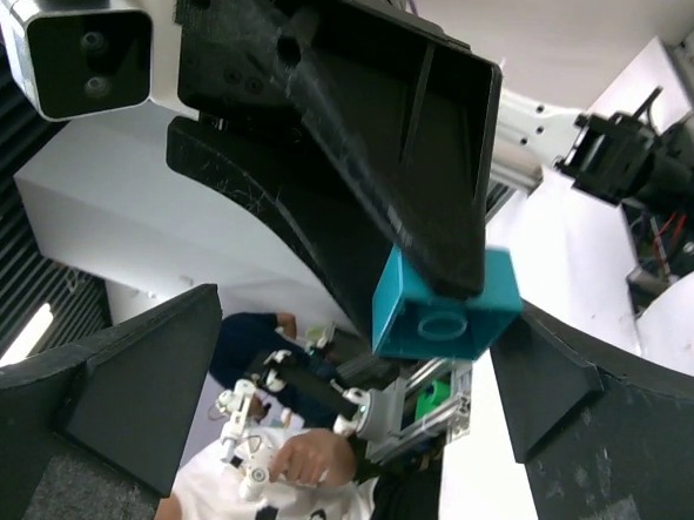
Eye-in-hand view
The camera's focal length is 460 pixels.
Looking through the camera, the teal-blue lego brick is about 115 millimeters away.
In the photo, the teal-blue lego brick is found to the right of the gripper.
